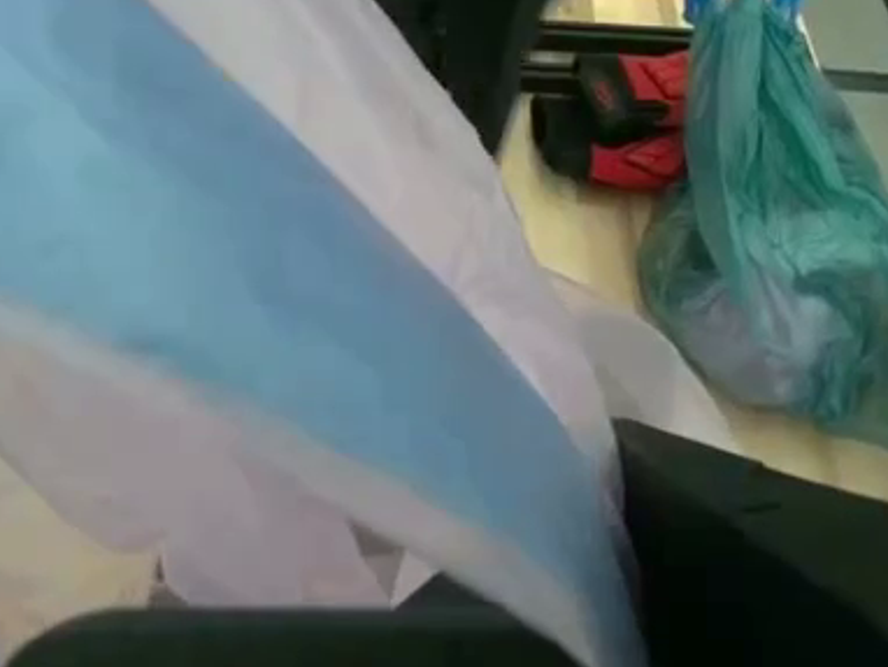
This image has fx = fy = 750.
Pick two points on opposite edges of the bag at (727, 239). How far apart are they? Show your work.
True span ~ 18.7 cm
Opposite edges: (639, 272), (879, 184)
Span in pixels = sqrt((879 - 639)**2 + (272 - 184)**2) = 256 px
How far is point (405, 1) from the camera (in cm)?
19.4
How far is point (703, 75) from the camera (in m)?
0.54
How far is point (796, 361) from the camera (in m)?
0.49
